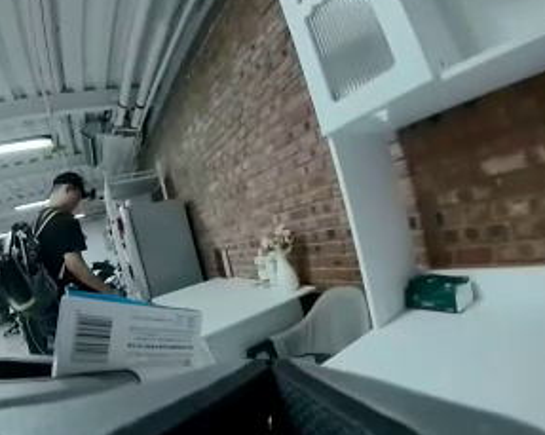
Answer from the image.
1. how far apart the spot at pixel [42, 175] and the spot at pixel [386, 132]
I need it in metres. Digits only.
5.658
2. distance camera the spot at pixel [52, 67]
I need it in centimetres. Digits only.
217.2
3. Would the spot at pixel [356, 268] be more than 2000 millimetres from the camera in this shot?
No.
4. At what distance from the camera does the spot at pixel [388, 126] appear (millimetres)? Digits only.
764
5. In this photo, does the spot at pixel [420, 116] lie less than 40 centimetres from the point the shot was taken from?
No.
